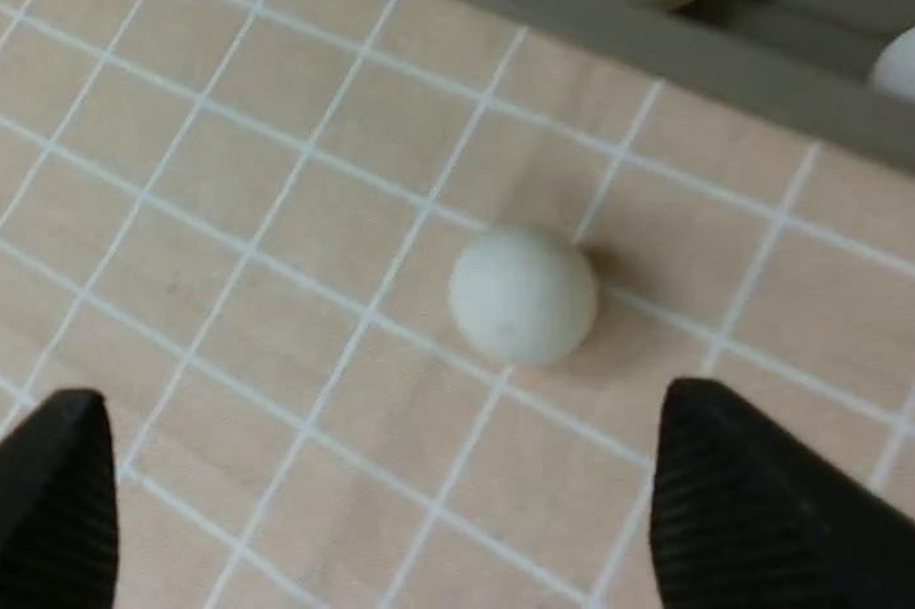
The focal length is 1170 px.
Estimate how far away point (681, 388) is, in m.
0.11
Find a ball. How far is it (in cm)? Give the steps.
Location: (525, 282)
Edge pixels: (451, 274), (593, 317)
Size in the image = sqrt((593 - 451)**2 + (317 - 274)**2) = 148 px
Physical size ~ 3.9 cm
Depth = focal length * physical size / size in the image = 1170 * 3.9 / 148 = 30.8 cm
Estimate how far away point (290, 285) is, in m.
0.37
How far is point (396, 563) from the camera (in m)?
0.33
